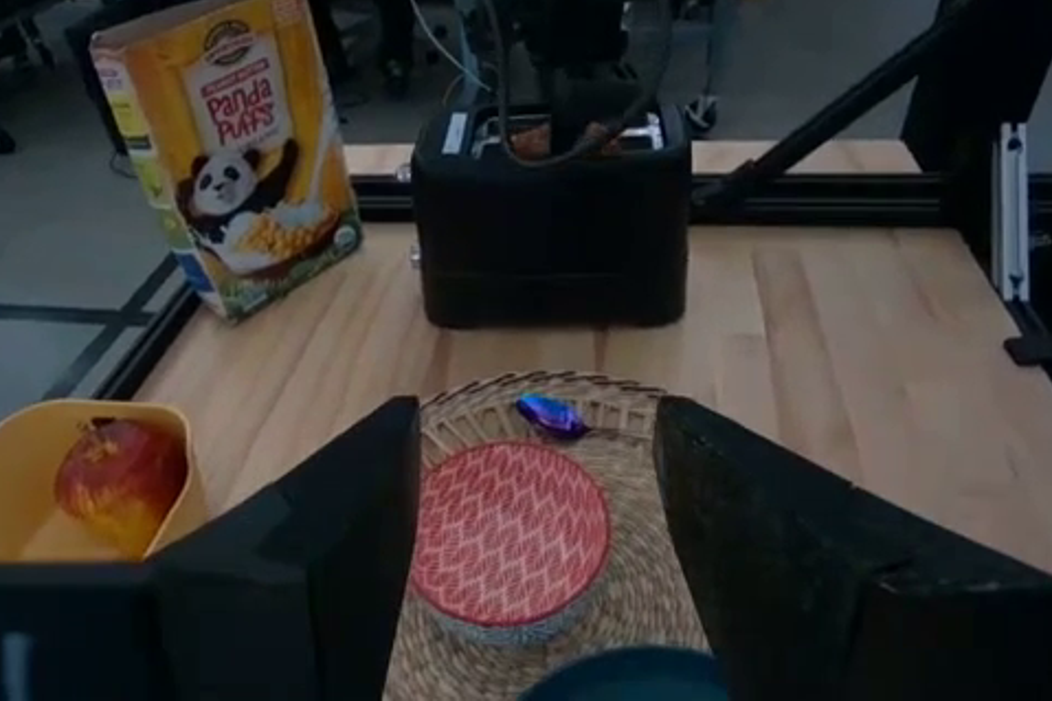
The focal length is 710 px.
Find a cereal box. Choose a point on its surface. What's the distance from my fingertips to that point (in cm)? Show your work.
Where the fingertips would meet: at (551, 436), depth ≈ 11.0 cm
Cereal box: at (209, 67), depth ≈ 55.6 cm
Forward = object depth - fingertip depth = 55.6 - 11.0 = 44.6 cm
Right of the fingertips ≈ -22.7 cm
Down from the fingertips ≈ -21.2 cm
Distance = sqrt(forward^2 + right^2 + down^2) = sqrt(44.6^2 + (-22.7)^2 + (-21.2)^2) = 54.3 cm
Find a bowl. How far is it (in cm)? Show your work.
Location: (512, 510)
Edge pixels: (500, 644), (524, 445)
Apparent size = sqrt((524 - 500)^2 + (644 - 445)^2) = 200 px
True size ≈ 11.7 cm
Distance = focal length * true size / apparent size = 710 * 11.7 / 200 = 41.5 cm
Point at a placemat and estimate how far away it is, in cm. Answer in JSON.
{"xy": [640, 614], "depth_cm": 41.1}
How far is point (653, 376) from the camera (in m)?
0.565
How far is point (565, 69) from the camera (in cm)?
47.6
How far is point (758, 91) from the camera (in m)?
2.963
